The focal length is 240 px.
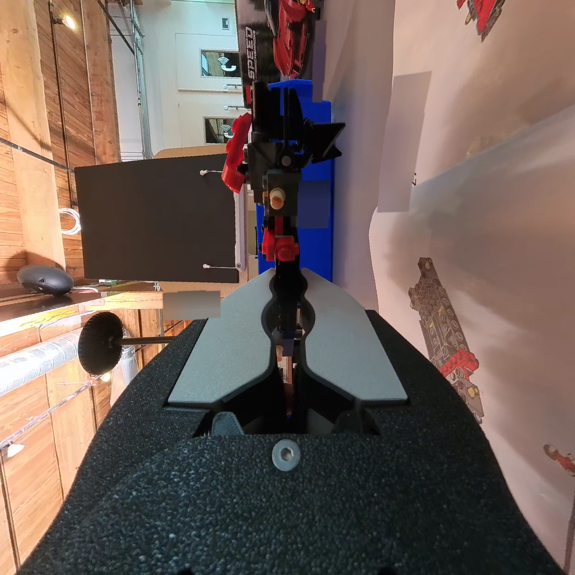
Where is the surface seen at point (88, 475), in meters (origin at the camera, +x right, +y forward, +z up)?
(-0.042, 0.051, -0.039)

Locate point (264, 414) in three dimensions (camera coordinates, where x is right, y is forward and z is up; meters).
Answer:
(-0.007, 0.070, -0.037)

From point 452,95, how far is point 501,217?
0.068 metres

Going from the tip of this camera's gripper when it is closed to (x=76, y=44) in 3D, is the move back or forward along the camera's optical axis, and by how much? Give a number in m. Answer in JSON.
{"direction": "forward", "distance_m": 3.171}

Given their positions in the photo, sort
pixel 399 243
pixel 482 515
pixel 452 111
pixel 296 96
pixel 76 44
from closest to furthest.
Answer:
pixel 482 515
pixel 296 96
pixel 452 111
pixel 399 243
pixel 76 44

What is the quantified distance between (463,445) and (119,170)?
2.518 ft

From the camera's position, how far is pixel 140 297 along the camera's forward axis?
2752 millimetres

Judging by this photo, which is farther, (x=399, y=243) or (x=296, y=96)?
(x=399, y=243)

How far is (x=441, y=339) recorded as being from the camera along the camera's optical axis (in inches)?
4.57

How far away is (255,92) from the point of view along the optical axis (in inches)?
3.39

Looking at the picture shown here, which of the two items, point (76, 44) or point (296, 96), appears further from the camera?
point (76, 44)

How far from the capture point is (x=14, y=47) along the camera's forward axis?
7.749ft

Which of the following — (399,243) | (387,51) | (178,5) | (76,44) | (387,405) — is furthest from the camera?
(178,5)

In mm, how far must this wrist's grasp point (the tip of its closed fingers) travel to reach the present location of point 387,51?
179

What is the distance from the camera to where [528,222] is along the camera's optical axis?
0.075 m

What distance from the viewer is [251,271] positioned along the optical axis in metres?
0.727

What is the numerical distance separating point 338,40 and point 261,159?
0.342 meters

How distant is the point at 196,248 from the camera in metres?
0.571

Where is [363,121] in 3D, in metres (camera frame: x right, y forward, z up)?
(0.070, 0.223, 0.154)

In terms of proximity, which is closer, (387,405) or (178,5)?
(387,405)

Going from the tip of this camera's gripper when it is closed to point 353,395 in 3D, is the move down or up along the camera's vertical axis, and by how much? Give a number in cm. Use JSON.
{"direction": "down", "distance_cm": 3.8}

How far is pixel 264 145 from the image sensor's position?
89mm

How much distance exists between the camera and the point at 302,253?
33.0 centimetres

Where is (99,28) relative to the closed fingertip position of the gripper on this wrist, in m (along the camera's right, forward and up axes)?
(-2.704, 3.328, 3.717)

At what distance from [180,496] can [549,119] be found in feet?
0.438

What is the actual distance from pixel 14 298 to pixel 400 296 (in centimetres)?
321.2

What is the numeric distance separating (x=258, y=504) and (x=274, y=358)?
0.119 ft
